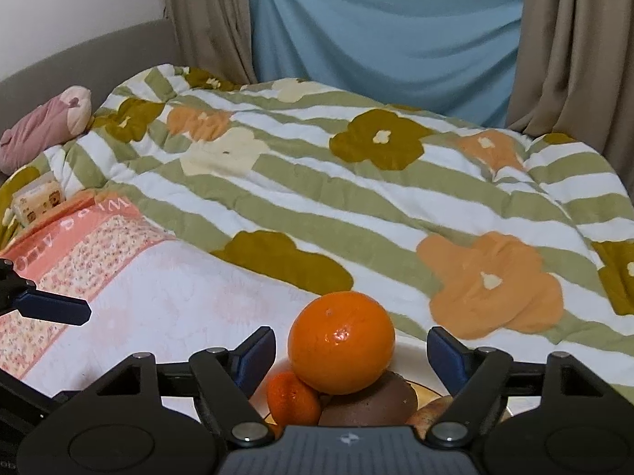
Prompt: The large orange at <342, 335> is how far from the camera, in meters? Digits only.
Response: 0.175

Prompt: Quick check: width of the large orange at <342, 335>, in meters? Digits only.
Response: 0.057

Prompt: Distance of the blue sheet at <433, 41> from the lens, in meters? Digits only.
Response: 1.103

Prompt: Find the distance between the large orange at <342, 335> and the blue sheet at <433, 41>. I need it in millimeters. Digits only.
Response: 1313

